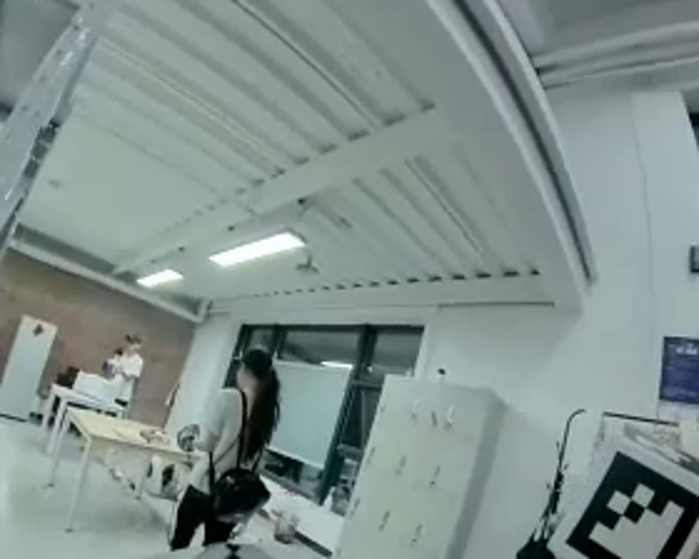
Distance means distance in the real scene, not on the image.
<question>Let me check the distance from the point at (255, 111) to the point at (542, 388).</question>
<answer>The distance is about 9.4 ft.</answer>
<question>Which object lies further away from the lens, the point at (530, 328) or the point at (141, 440)?</question>
<answer>That's the point at (530, 328).</answer>
<question>Find the distance between the point at (370, 365) and the camera.</question>
<answer>Somewhere near 14.3 ft.</answer>
<question>Quick one: depth of the point at (485, 148)?</question>
<answer>I'd say 6.0 ft.</answer>
<question>Is the distance from the camera to the point at (255, 111) smaller than the distance from the camera to the point at (542, 388)?</question>
<answer>yes</answer>
<question>Give the depth of the point at (128, 288) relative to the camera.</question>
<answer>Approximately 15.3 ft.</answer>
